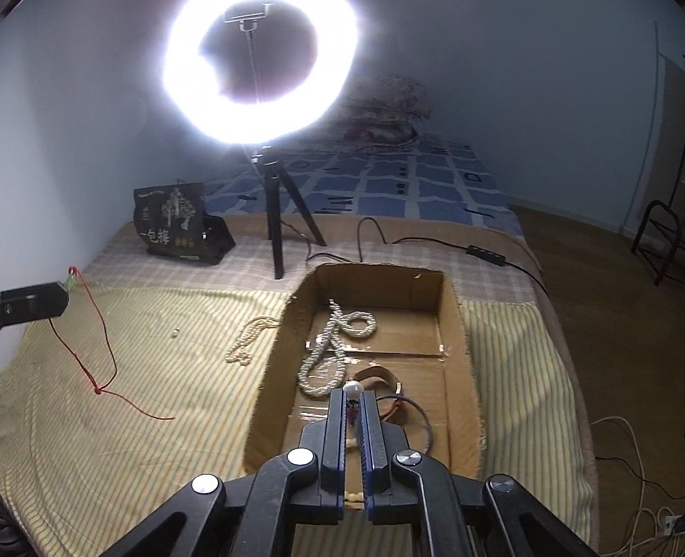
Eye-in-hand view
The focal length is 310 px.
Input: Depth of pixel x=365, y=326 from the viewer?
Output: Maybe 36.1 cm.
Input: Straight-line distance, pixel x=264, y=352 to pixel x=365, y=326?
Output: I get 12.5 cm.
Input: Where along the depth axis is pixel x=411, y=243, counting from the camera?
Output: Roughly 52.9 cm from the viewpoint.
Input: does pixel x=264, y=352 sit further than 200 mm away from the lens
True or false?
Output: true
